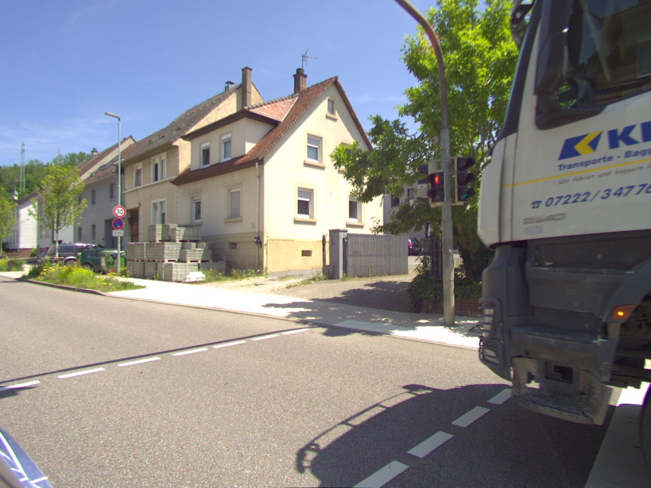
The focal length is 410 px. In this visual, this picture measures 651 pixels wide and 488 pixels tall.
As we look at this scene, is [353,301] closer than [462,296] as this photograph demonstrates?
No

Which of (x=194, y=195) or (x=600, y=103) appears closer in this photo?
(x=600, y=103)

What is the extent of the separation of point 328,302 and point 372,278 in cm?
510

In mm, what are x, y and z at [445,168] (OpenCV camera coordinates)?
(2244, -1378, 7550)

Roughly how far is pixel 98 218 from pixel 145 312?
26636 millimetres

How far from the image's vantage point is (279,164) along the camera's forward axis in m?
18.6

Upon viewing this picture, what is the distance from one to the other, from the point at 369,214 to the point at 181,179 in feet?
35.1

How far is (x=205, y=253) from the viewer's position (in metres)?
18.4

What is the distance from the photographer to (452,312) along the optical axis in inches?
335

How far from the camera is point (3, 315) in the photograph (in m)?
9.47

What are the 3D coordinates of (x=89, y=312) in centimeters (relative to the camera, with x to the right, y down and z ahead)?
(-573, 162, 992)

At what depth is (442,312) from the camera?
8.74 meters

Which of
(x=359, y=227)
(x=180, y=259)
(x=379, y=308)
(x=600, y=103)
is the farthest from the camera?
(x=359, y=227)

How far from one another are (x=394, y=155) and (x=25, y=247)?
62.2 metres

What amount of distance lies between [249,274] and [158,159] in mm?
12471

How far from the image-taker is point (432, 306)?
883 cm

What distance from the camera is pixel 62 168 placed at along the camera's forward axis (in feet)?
62.4

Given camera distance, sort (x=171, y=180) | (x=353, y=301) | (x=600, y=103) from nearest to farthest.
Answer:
1. (x=600, y=103)
2. (x=353, y=301)
3. (x=171, y=180)

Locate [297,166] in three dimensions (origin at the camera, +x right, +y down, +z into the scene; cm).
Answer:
(-132, -356, 1933)

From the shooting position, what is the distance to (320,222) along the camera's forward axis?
66.5 ft

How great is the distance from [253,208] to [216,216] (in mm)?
3188

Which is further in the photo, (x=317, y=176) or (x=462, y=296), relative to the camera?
(x=317, y=176)

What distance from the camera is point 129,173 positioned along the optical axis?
2889cm
